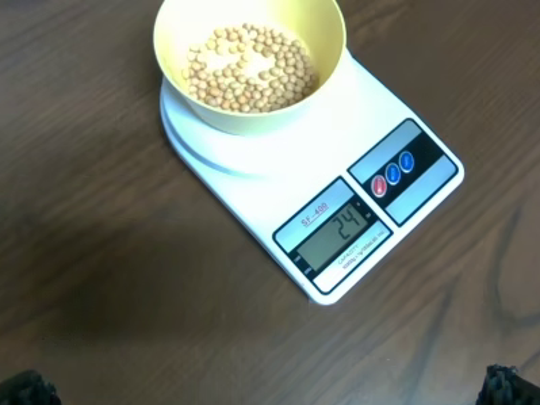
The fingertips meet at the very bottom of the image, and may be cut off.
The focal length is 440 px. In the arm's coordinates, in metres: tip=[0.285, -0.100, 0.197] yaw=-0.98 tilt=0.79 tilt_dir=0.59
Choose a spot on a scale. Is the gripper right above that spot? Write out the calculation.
Scale: at (375, 202)
Going straight down, the gripper lands at: (264, 397)
Gap right in the image ≈ 0.075 m
Gap up in the image ≈ 0.130 m
Image right, in the arm's axes = (cos(yaw), sin(yaw)) = (cos(-0.98), sin(-0.98)) = (0.557, -0.830)
Image up, in the arm's axes = (-sin(yaw), cos(yaw)) = (0.830, 0.557)
Move = gap right × image right + gap up × image up = 0.075 × (0.557, -0.830) + 0.130 × (0.830, 0.557) = (0.150, 0.010) m
Goal = tip + move = (0.285, -0.100) + (0.150, 0.010) = (0.435, -0.090) m
Distance to move = √(0.150² + 0.010²) = 0.150 m
Lined up (within 0.02 m)? 0.150 ≥ 0.02, so no
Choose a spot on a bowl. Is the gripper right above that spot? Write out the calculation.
Bowl: at (240, 119)
Going straight down, the gripper lands at: (264, 397)
Gap right in the image ≈ -0.018 m
Gap up in the image ≈ 0.155 m
Image right, in the arm's axes = (cos(yaw), sin(yaw)) = (cos(-0.98), sin(-0.98)) = (0.557, -0.830)
Image up, in the arm's axes = (-sin(yaw), cos(yaw)) = (0.830, 0.557)
Move = gap right × image right + gap up × image up = -0.018 × (0.557, -0.830) + 0.155 × (0.830, 0.557) = (0.119, 0.101) m
Goal = tip + move = (0.285, -0.100) + (0.119, 0.101) = (0.404, 0.001) m
Distance to move = √(0.119² + 0.101²) = 0.156 m
Lined up (within 0.02 m)? 0.156 ≥ 0.02, so no
